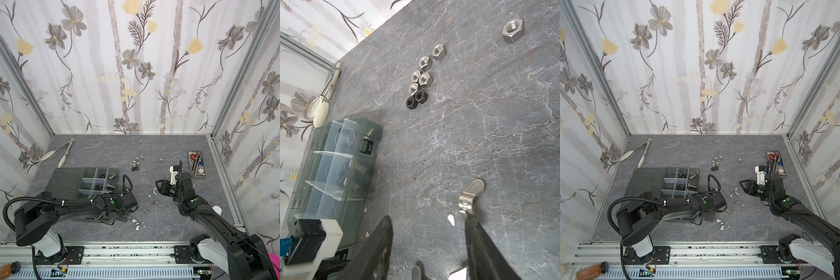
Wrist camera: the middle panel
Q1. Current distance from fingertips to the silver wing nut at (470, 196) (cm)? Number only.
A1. 10.5

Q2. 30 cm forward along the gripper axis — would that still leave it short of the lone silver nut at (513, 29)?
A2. no

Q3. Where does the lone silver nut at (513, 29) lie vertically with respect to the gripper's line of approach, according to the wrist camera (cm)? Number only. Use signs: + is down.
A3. -11.0

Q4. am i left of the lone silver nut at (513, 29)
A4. yes

